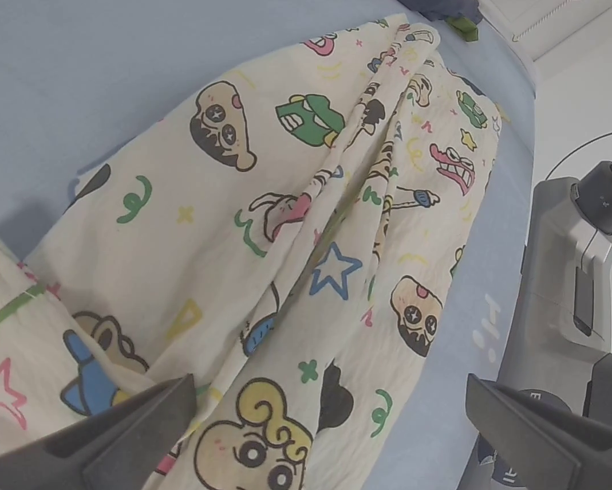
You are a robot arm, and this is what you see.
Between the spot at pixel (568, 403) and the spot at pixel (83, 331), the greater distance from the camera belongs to the spot at pixel (568, 403).
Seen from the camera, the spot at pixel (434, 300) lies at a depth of 16.4 cm.
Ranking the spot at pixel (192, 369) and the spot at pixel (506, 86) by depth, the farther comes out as the spot at pixel (506, 86).
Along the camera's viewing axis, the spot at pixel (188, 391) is 8.6 cm out.
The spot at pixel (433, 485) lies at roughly 14.0 cm from the camera.
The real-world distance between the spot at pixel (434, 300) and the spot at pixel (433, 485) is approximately 11.6 cm.
